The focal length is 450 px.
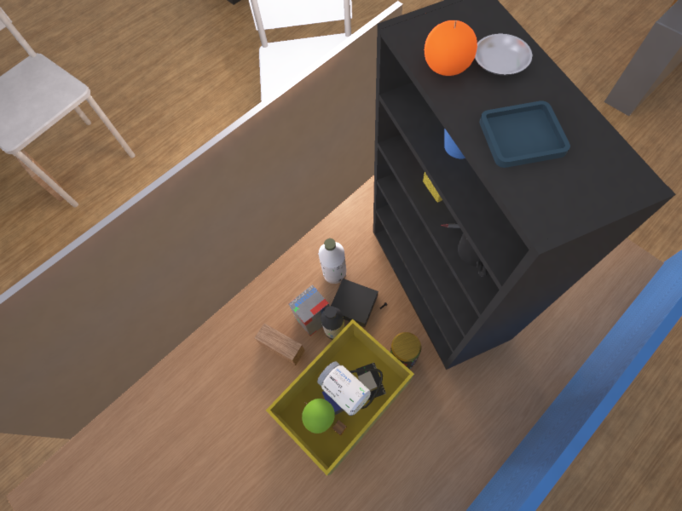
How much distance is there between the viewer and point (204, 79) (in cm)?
260.9

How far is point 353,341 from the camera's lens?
1.232 m

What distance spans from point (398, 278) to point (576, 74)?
6.375 feet

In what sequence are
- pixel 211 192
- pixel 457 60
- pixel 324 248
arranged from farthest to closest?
pixel 211 192, pixel 324 248, pixel 457 60

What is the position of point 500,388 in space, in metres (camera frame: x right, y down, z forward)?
(0.412, 0.344, 1.162)

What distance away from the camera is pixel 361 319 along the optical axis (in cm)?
122.4

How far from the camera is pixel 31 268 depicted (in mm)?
2143

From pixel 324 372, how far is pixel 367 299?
26.9cm

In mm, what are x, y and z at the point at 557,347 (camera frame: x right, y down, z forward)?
(575, 244, 1199)

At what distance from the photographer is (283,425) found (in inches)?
40.91

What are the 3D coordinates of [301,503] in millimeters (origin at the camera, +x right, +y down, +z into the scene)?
(-95, 593, 1076)

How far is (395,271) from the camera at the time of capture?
130.2 cm

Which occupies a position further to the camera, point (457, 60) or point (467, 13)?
point (467, 13)

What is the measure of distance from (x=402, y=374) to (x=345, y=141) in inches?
35.40

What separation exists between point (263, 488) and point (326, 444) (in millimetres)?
181

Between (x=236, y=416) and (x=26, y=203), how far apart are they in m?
1.885

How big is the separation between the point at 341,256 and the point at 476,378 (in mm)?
476

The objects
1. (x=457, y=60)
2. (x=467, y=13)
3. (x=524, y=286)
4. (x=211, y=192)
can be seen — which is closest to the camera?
(x=457, y=60)

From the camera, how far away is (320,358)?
1111 millimetres

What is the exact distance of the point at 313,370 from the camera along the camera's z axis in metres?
1.137

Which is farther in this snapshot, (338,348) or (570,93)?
(338,348)

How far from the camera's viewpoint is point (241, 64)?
2645 mm

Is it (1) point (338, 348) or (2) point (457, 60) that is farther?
(1) point (338, 348)
